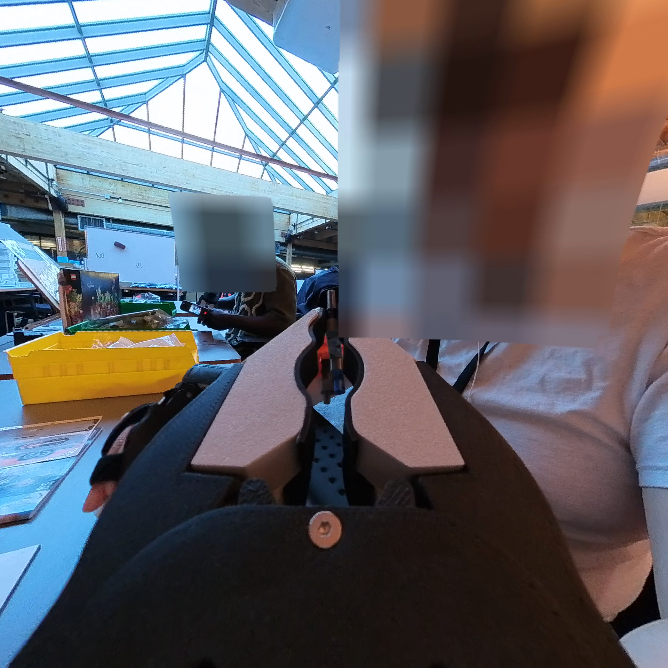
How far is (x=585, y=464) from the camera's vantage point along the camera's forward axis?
0.255m

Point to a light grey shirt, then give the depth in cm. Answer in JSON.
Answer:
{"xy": [542, 415], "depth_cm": 27.5}

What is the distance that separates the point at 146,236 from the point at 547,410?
4.223 meters

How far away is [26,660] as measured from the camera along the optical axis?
4.0 centimetres

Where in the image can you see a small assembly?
[332, 361]

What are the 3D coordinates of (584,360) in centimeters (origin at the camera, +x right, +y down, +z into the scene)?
(23.4, 2.5, 26.2)

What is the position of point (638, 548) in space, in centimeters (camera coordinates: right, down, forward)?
(31.7, 22.3, 29.1)

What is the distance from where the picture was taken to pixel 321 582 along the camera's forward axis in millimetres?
44

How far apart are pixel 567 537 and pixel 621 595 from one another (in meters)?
0.106

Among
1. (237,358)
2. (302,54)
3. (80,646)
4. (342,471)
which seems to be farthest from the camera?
(302,54)

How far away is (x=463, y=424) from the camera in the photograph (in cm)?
7.4

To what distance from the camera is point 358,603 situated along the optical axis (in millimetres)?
42

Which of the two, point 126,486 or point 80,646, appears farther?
point 126,486

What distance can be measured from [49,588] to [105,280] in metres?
1.316

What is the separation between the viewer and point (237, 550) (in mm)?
48

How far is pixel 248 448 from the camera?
6.8 cm

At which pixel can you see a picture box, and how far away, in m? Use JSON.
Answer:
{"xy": [90, 296], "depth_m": 1.068}

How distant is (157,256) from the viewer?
3.494 metres

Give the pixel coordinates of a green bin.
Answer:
(144, 307)

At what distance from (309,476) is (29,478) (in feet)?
1.051

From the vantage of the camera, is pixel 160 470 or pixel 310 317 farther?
pixel 310 317

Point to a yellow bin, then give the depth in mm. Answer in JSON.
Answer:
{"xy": [101, 376], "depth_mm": 539}
